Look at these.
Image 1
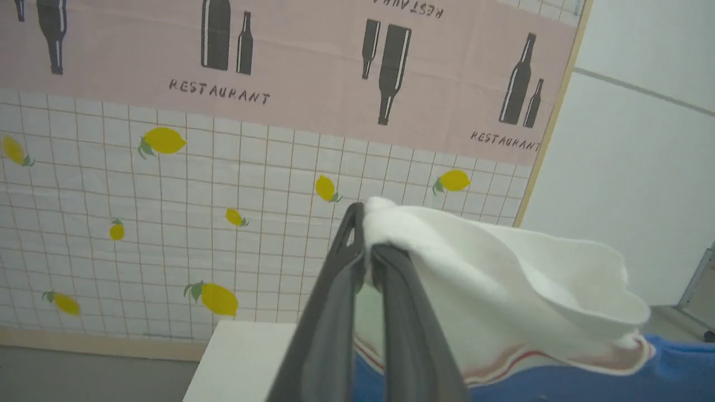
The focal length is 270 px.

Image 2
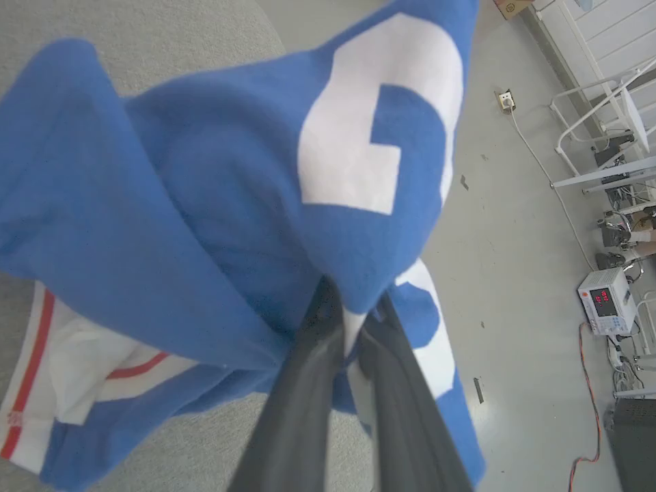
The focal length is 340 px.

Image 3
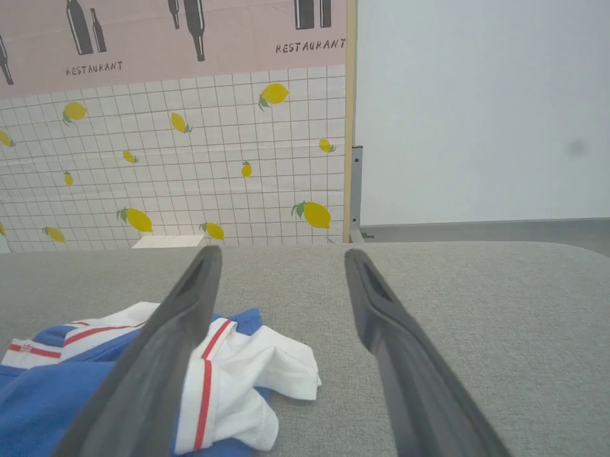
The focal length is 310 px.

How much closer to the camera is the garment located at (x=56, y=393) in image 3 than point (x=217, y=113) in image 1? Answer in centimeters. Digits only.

32.6

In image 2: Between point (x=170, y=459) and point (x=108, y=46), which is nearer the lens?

point (x=170, y=459)

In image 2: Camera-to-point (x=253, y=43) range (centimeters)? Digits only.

30.1

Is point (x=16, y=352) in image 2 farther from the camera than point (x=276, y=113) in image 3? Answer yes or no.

No.

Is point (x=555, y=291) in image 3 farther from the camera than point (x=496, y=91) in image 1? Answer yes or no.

No.

